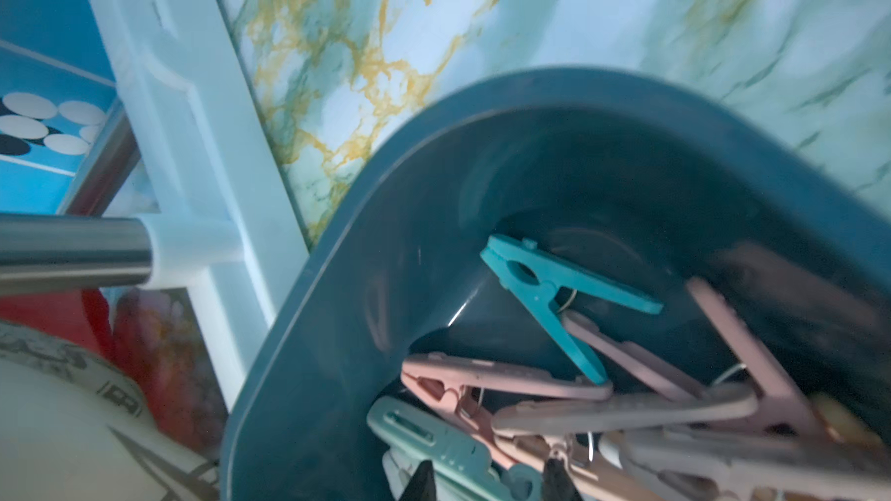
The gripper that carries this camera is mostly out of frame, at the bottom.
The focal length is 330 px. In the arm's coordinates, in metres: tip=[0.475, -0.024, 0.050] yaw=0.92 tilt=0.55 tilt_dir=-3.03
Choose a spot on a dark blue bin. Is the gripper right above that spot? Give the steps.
Dark blue bin: pixel (304, 360)
Where the gripper would land: (502, 446)
Error right in the picture ≈ -0.043 m
Error up in the picture ≈ 0.033 m
Picture right, in the arm's axes = (cos(yaw), sin(yaw)) = (cos(0.92), sin(0.92)) = (0.606, 0.796)
Picture up, in the arm's axes = (-sin(yaw), cos(yaw)) = (-0.796, 0.606)
Move = error right * picture right + error up * picture up = -0.043 * (0.606, 0.796) + 0.033 * (-0.796, 0.606) = (-0.052, -0.014) m
New position = tip + move = (0.475, -0.024) + (-0.052, -0.014) = (0.423, -0.038) m
Distance to move = sqrt((-0.052)^2 + (-0.014)^2) = 0.054 m
Lined up (within 0.02 m)? 0.054 >= 0.02, so no
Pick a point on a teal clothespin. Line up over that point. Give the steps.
Teal clothespin: pixel (546, 298)
Where the gripper would land: (502, 446)
Error right in the picture ≈ 0.013 m
Error up in the picture ≈ 0.047 m
Picture right, in the arm's axes = (cos(yaw), sin(yaw)) = (cos(0.92), sin(0.92)) = (0.606, 0.796)
Picture up, in the arm's axes = (-sin(yaw), cos(yaw)) = (-0.796, 0.606)
Move = error right * picture right + error up * picture up = 0.013 * (0.606, 0.796) + 0.047 * (-0.796, 0.606) = (-0.030, 0.039) m
New position = tip + move = (0.475, -0.024) + (-0.030, 0.039) = (0.445, 0.015) m
Distance to move = sqrt((-0.030)^2 + 0.039^2) = 0.049 m
Lined up to begin with (within 0.02 m)? 0.049 >= 0.02, so no
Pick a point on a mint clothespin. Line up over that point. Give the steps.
Mint clothespin: pixel (443, 449)
Where the gripper would land: (502, 446)
Error right in the picture ≈ -0.020 m
Error up in the picture ≈ -0.002 m
Picture right, in the arm's axes = (cos(yaw), sin(yaw)) = (cos(0.92), sin(0.92)) = (0.606, 0.796)
Picture up, in the arm's axes = (-sin(yaw), cos(yaw)) = (-0.796, 0.606)
Move = error right * picture right + error up * picture up = -0.020 * (0.606, 0.796) + (-0.002) * (-0.796, 0.606) = (-0.011, -0.017) m
New position = tip + move = (0.475, -0.024) + (-0.011, -0.017) = (0.464, -0.041) m
Distance to move = sqrt((-0.011)^2 + (-0.017)^2) = 0.02025 m
Lined up to begin with (within 0.02 m)? 0.02025 >= 0.02, so no
